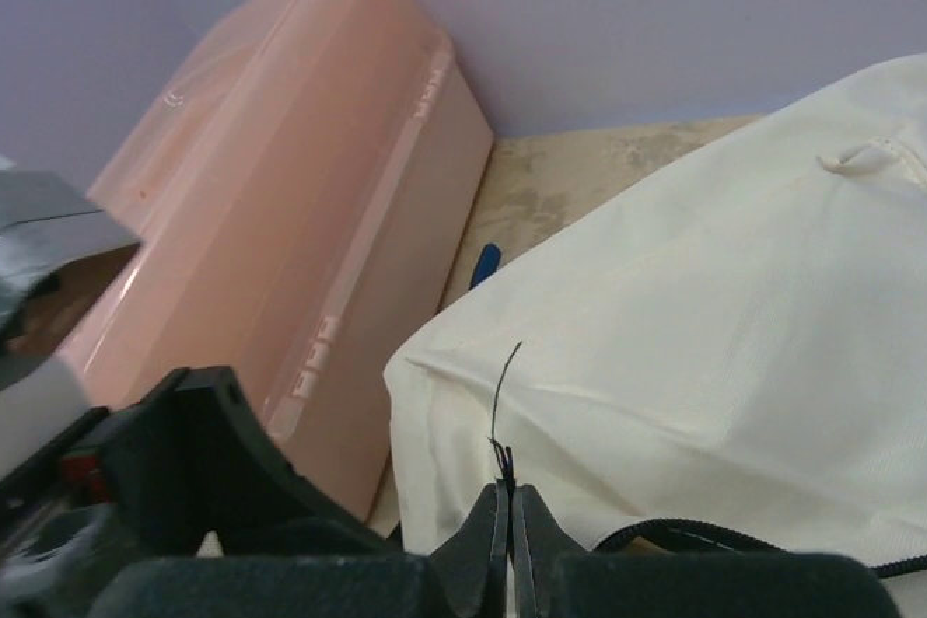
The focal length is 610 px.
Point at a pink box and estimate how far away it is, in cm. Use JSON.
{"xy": [289, 181], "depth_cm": 38.0}
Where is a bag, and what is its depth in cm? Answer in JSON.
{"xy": [759, 283], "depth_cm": 23.8}
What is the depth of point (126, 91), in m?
0.652
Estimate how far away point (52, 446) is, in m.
0.140
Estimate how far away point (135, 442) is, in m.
0.156
